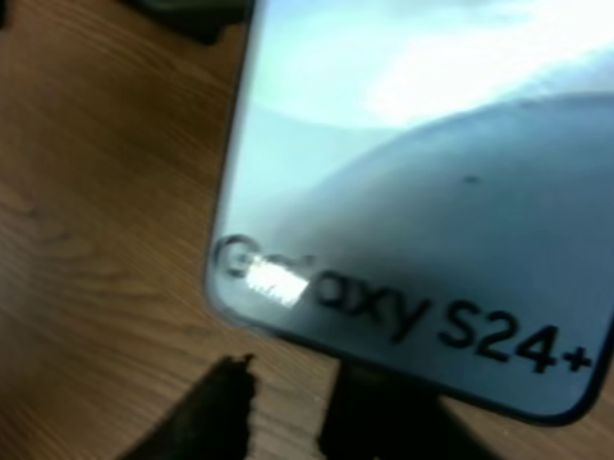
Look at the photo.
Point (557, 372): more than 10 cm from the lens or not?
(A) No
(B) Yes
A
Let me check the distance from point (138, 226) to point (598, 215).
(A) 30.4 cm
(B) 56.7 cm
A
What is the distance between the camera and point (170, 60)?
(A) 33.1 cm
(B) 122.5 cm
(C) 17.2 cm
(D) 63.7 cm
A
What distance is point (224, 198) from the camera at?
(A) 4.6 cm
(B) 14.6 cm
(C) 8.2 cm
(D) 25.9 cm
C
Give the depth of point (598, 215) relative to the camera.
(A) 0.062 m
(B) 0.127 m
A
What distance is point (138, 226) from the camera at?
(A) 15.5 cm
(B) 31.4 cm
B
